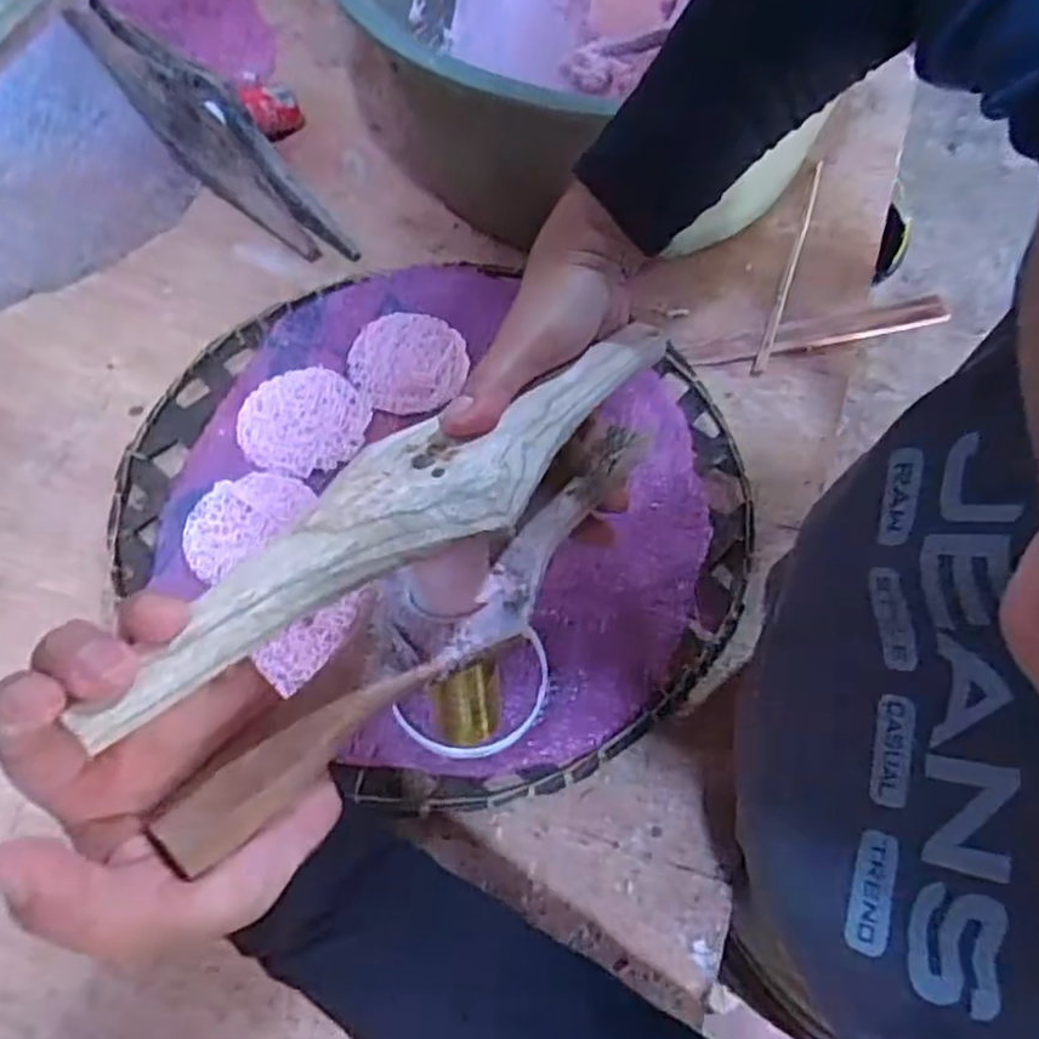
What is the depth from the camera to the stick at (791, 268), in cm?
61.8
